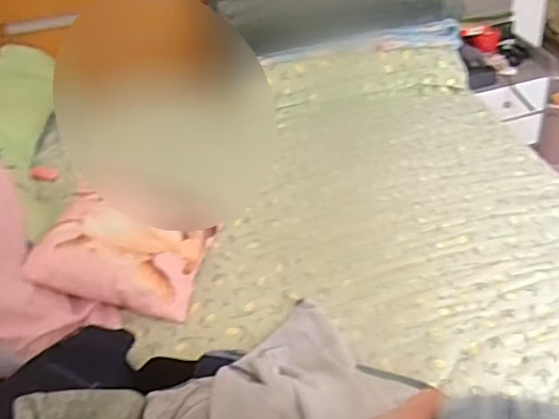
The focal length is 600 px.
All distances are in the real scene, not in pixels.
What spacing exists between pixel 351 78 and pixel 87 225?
85.5 centimetres

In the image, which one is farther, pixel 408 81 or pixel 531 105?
pixel 531 105

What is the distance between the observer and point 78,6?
184.7 centimetres

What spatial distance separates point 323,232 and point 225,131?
492 mm

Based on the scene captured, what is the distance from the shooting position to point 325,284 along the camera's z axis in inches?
46.05

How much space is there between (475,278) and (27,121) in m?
1.265

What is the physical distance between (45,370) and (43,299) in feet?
0.472

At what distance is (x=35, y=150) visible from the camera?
166.2cm

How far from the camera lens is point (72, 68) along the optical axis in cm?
189.1

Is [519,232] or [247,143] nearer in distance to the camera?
[519,232]

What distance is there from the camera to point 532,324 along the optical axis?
3.360 feet

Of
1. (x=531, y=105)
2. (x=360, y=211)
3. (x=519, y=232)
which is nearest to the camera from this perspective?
(x=519, y=232)

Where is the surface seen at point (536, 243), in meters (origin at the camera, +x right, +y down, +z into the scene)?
(0.552, 0.072, 1.223)

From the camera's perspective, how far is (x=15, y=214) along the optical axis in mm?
1145

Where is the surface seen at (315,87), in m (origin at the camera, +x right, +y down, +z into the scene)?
(0.108, -0.339, 1.708)

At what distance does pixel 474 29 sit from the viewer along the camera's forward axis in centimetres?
203.0

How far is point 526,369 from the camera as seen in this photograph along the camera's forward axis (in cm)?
95.0

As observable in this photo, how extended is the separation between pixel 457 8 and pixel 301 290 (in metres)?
1.026

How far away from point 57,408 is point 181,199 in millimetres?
699

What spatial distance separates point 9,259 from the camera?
1.072 m

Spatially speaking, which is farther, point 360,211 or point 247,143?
point 247,143

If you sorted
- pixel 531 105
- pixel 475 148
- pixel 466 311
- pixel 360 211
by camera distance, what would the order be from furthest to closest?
pixel 531 105
pixel 475 148
pixel 360 211
pixel 466 311

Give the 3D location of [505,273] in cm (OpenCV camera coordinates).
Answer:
(45.1, 12.7, 114.0)
